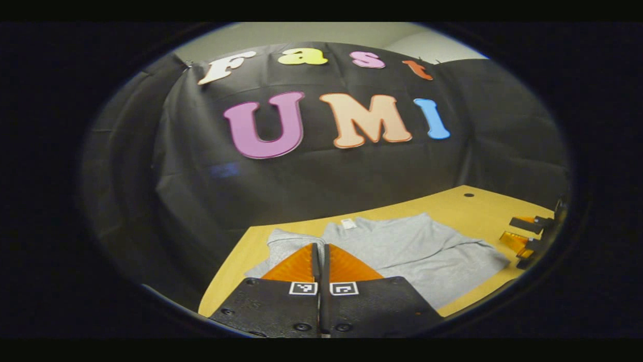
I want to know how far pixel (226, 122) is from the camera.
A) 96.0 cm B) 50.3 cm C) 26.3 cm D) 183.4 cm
B)
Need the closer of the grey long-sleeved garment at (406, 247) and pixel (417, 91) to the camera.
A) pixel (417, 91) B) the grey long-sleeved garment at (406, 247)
B)
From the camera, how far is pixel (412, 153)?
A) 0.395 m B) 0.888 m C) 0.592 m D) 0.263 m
C)
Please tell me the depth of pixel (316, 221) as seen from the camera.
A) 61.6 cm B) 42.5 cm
A)
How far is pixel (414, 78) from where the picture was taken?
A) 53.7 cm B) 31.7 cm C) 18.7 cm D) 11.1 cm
A)
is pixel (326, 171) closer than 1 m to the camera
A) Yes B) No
A)
